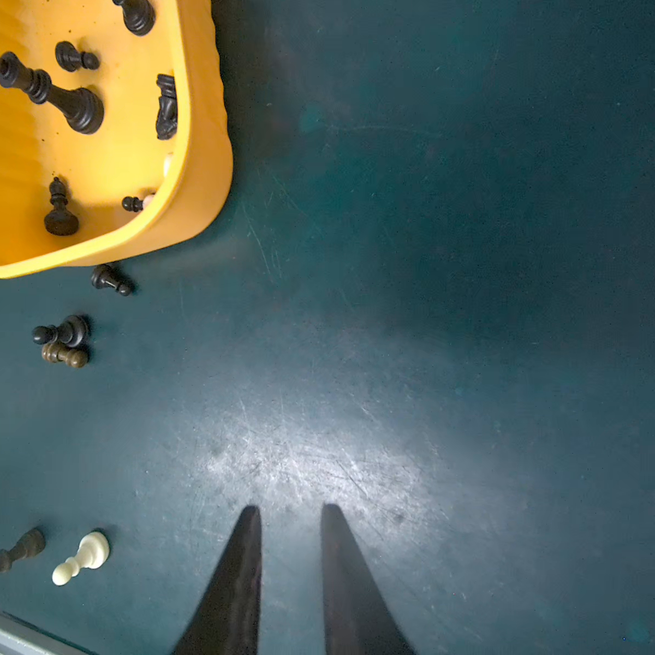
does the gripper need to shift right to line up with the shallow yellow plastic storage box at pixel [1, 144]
no

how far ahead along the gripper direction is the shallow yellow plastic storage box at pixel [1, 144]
191 mm

